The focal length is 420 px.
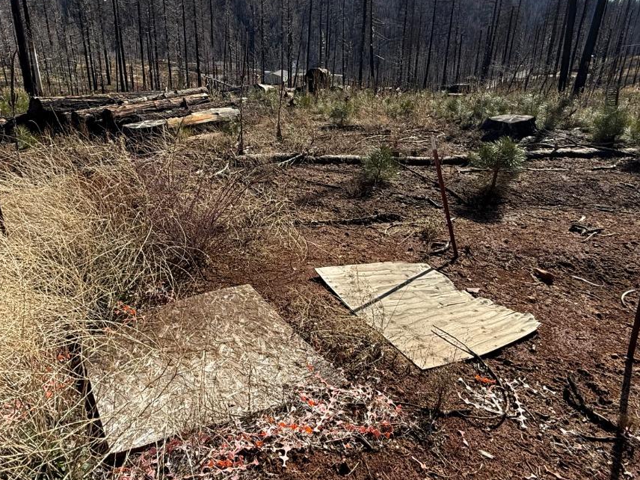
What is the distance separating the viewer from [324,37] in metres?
59.2

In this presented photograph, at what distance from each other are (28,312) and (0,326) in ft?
0.55

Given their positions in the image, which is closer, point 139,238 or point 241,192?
point 139,238

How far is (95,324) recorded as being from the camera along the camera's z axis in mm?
2585

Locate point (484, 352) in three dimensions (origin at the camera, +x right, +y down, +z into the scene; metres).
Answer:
(0.96, 0.64, 2.81)

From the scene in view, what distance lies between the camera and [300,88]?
1529cm

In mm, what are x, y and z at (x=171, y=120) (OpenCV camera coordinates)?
(-2572, -2073, 6808)

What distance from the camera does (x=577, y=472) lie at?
215cm

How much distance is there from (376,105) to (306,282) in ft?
29.4

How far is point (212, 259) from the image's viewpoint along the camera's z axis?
3.62 meters

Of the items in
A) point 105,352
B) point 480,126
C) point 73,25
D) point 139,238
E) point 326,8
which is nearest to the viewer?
point 105,352

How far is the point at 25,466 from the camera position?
1583 mm

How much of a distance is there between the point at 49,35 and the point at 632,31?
9181 cm

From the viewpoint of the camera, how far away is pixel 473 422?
233cm

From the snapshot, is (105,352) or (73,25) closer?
(105,352)

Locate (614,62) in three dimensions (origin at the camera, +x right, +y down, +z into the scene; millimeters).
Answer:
(9987, -6283, 15338)

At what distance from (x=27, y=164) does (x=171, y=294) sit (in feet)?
7.81

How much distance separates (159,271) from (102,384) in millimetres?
1123

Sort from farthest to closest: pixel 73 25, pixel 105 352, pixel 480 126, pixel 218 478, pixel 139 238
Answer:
1. pixel 73 25
2. pixel 480 126
3. pixel 139 238
4. pixel 105 352
5. pixel 218 478

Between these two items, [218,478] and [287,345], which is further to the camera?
[287,345]

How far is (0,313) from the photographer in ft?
6.76

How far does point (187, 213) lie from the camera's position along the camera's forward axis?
3.47 metres

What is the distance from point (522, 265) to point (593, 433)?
179cm
